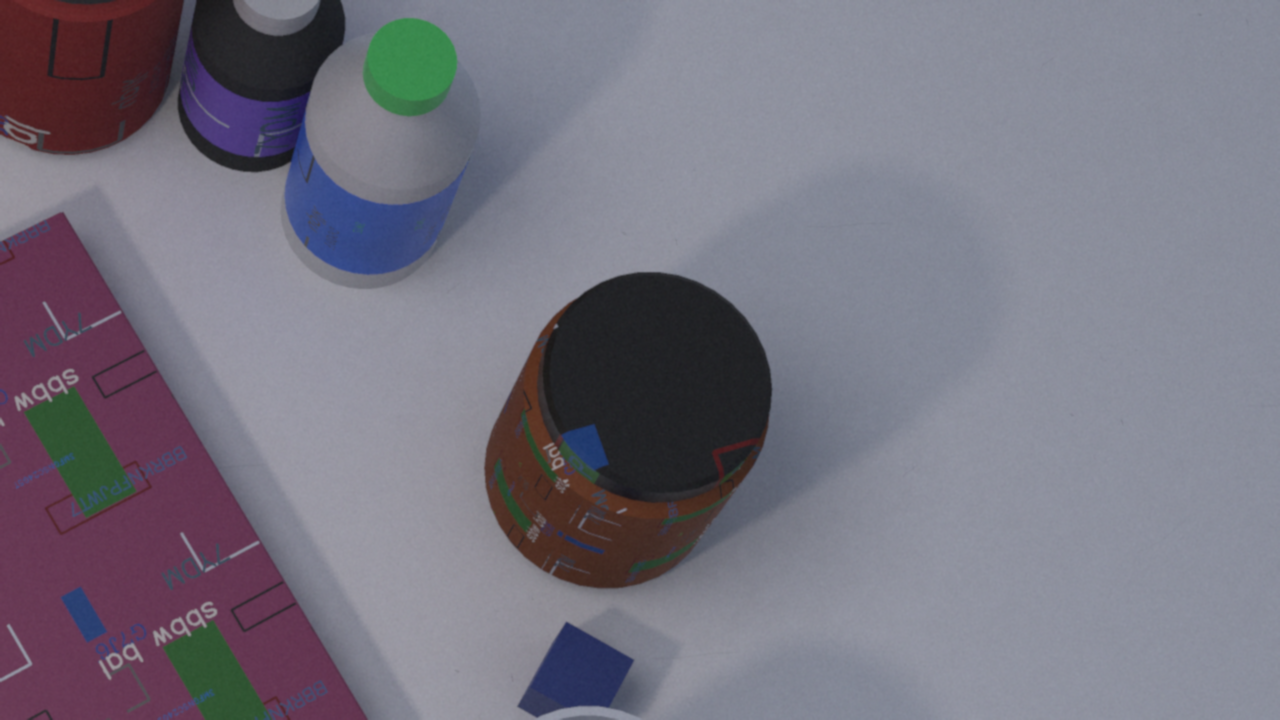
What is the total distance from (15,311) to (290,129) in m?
0.119

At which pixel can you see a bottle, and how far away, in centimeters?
[380,155], 121.8 centimeters

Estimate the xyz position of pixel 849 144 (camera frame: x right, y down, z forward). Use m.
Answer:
(0.080, -0.082, 1.373)

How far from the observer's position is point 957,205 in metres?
1.374

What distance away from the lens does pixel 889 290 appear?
135.6 cm

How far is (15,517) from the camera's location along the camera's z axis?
48.44 inches

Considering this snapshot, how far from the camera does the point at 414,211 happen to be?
4.099 feet

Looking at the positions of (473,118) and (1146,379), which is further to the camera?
(1146,379)

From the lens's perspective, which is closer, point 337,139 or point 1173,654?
point 337,139

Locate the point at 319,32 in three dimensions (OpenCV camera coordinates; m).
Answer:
(-0.111, -0.113, 1.249)

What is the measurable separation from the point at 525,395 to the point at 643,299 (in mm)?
51

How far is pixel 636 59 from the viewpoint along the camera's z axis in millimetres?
1368

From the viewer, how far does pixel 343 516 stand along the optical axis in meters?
1.285

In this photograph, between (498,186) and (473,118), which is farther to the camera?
(498,186)

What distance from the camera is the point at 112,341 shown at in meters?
1.258

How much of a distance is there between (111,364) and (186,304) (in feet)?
0.175

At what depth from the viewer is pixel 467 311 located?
4.331 feet

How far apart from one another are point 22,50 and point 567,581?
266mm
